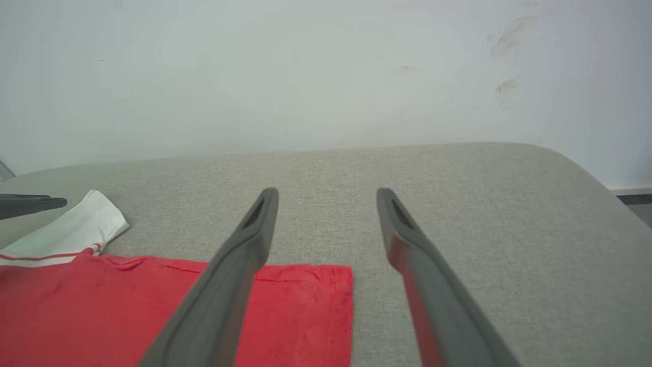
Along the camera's viewing axis, the spot at pixel (270, 108) is 57.0cm out.
From the look of it, the spot at pixel (371, 72) is 50.7cm from the camera.
Going straight from the spot at pixel (371, 72) to the spot at pixel (270, 108) covers 23.5cm.
Between the spot at pixel (255, 220) and the spot at pixel (296, 71), the one lying at greater depth is the spot at pixel (296, 71).
The distance between the camera and the spot at pixel (230, 90) comes out to 55.2cm.
The distance from the camera to the spot at pixel (266, 108) is 57.0cm.
The range from the camera to the spot at pixel (574, 78) is 47.1cm.
A straight line from the spot at pixel (255, 220) to the spot at pixel (230, 90) would be 54.3cm long.
